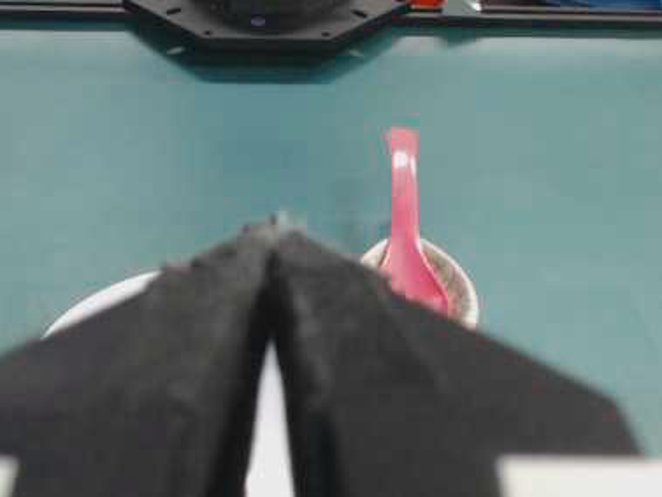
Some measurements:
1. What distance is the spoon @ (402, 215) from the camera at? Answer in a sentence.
From the viewpoint of this photo, the spoon @ (402, 215) is 21.2 inches away.
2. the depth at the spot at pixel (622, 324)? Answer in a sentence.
The spot at pixel (622, 324) appears at a camera distance of 22.4 inches.
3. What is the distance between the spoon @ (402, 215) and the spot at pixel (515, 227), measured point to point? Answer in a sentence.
Taking depth into account, the spoon @ (402, 215) and the spot at pixel (515, 227) are 4.4 inches apart.
